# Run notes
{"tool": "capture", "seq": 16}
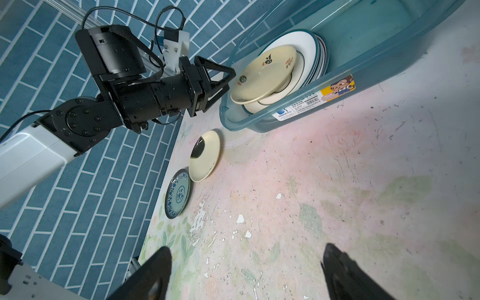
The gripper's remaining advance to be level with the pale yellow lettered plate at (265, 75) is 32.2 centimeters.
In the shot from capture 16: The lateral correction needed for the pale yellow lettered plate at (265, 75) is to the right.
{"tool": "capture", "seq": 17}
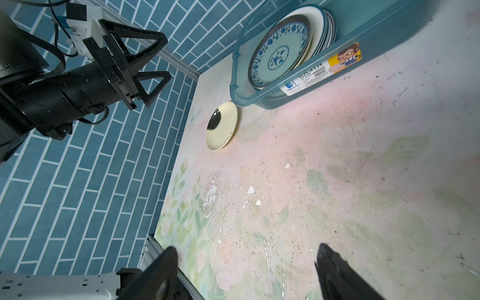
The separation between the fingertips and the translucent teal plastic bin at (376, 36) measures 30.1 centimeters.
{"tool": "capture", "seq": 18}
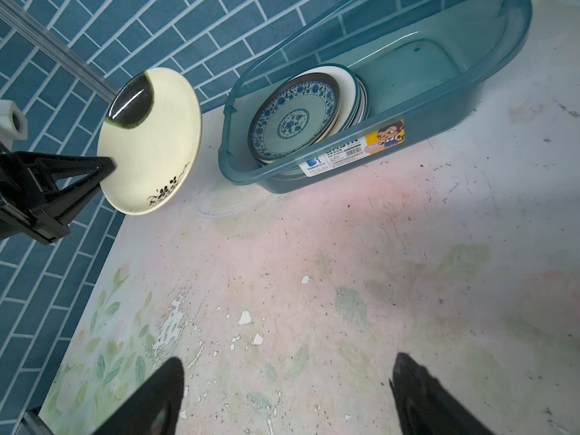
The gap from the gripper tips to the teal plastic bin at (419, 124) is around 28.2 centimeters.
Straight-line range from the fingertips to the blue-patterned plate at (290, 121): 35.2 centimeters.
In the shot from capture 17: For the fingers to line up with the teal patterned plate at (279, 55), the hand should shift 7.8 centimeters to the right.
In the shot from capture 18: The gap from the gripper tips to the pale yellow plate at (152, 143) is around 29.2 centimeters.
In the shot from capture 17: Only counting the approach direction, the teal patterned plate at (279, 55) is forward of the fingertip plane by 35.6 centimeters.
